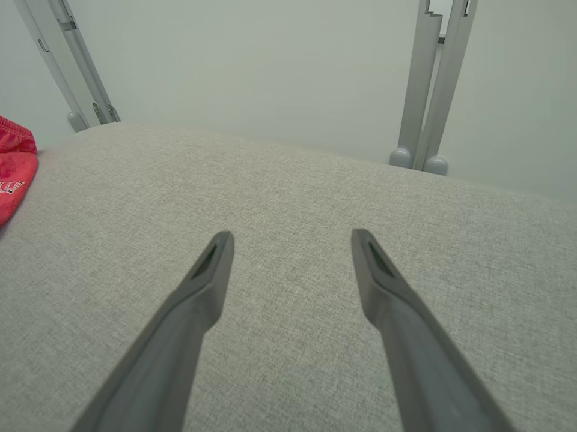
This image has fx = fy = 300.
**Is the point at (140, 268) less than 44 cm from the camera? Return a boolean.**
True

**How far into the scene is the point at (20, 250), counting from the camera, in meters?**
Roughly 0.252 m.

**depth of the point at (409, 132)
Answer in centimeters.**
Roughly 56.6 cm.

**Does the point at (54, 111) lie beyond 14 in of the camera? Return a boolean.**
True

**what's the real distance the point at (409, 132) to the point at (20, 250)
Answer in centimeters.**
Roughly 59.3 cm.

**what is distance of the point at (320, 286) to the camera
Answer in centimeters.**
Roughly 19.5 cm.

